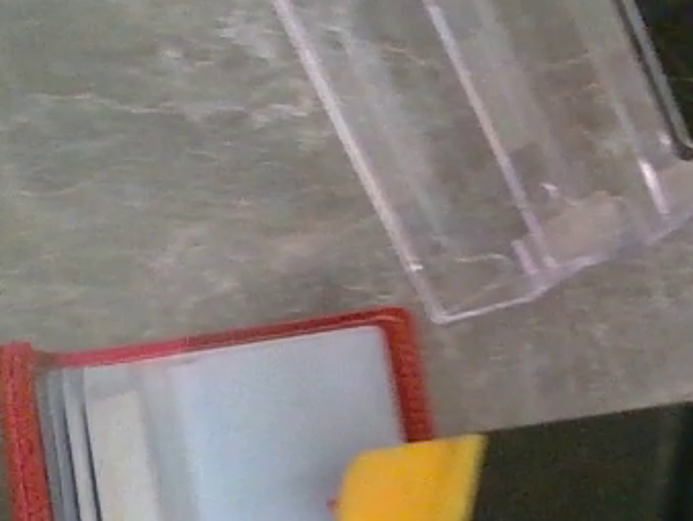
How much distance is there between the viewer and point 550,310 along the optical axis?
0.246 metres

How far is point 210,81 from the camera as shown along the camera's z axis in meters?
0.199

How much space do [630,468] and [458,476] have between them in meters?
0.029

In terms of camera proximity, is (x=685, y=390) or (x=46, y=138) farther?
(x=685, y=390)

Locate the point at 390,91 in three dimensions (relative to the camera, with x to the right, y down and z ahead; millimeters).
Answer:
(13, -47, 228)

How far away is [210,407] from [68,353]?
31 millimetres

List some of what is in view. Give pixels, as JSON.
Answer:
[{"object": "clear plastic stand", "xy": [466, 87]}]

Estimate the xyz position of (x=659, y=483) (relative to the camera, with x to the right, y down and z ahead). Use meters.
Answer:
(0.050, 0.036, 0.123)

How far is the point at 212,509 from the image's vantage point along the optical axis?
17.1cm

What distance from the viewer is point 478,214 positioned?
0.237 metres

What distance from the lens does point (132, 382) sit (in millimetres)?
166

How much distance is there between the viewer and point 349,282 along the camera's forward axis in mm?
210

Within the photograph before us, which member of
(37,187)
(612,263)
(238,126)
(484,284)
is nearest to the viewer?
(37,187)

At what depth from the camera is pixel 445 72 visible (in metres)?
0.240

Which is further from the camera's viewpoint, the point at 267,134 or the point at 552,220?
the point at 552,220

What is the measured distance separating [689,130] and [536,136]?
0.054 metres

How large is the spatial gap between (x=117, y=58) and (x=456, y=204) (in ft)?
0.323

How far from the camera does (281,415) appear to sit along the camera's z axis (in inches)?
7.24
